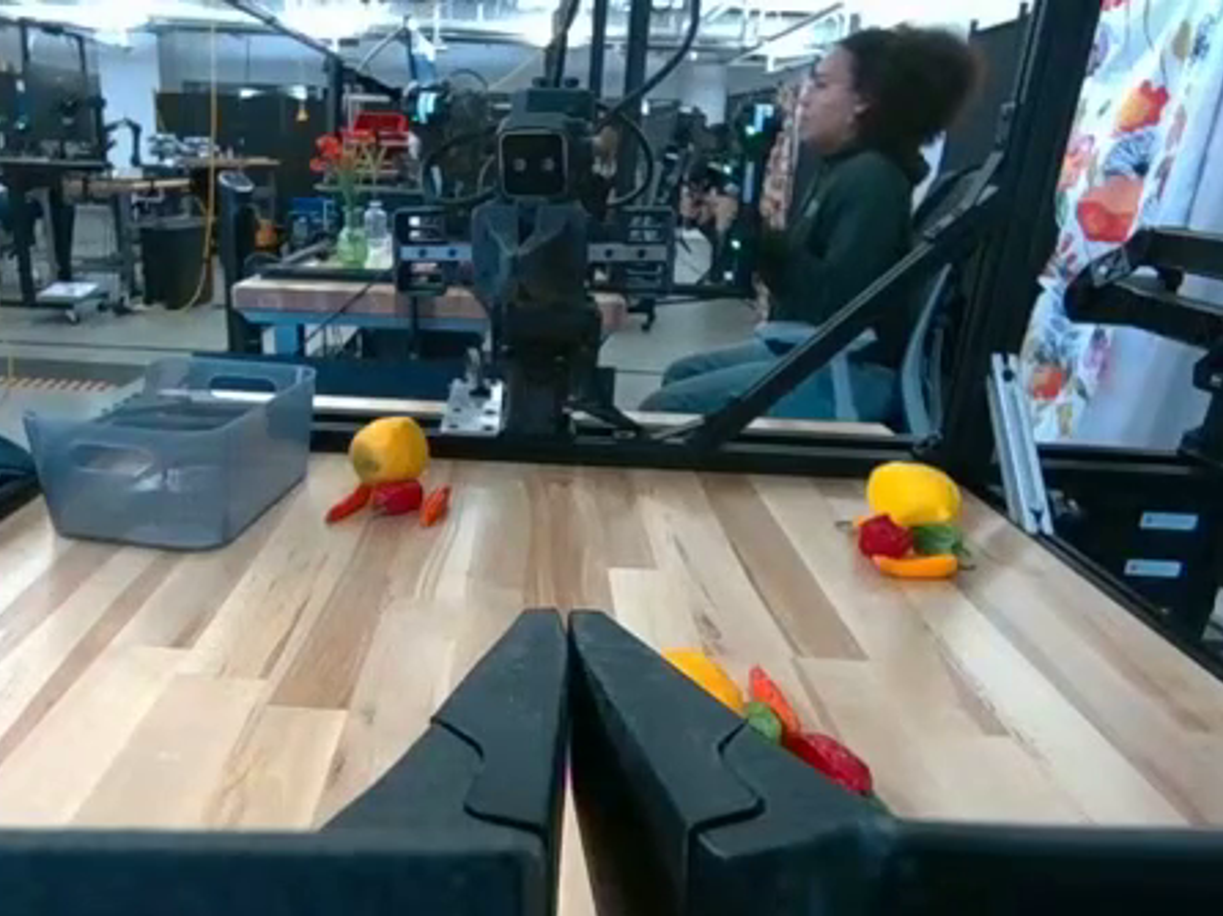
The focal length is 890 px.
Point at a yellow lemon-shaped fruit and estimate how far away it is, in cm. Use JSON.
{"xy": [914, 495], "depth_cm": 61.9}
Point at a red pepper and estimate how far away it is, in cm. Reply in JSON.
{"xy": [396, 497], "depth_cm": 64.4}
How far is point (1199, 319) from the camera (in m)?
0.732
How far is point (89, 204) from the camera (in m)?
5.030
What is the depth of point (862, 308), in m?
0.710
